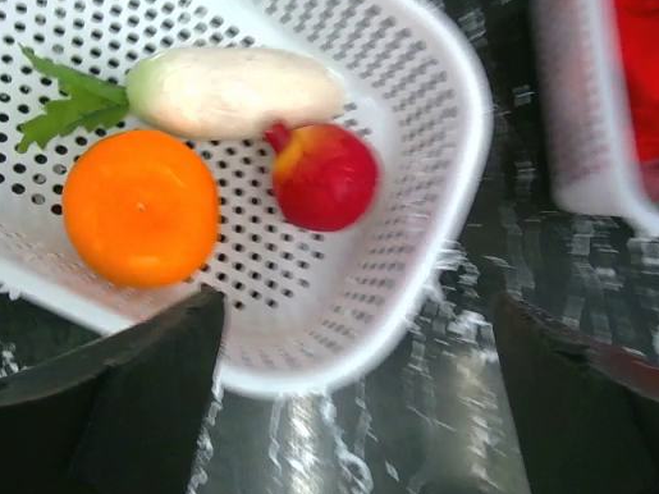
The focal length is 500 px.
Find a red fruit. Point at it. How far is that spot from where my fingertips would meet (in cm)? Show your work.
Where the fingertips would meet: pixel (360, 302), depth ≈ 14.9 cm
Red fruit: pixel (326, 169), depth ≈ 27.4 cm
Forward = object depth - fingertip depth = 27.4 - 14.9 = 12.5 cm
Right of the fingertips ≈ -2.0 cm
Down from the fingertips ≈ -5.7 cm
Straight-line distance = √(forward² + right² + down²) = √(12.5² + (-2.0)² + (-5.7)²) = 13.9 cm
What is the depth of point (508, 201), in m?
0.396
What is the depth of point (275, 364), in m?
0.253
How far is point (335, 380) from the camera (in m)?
0.245
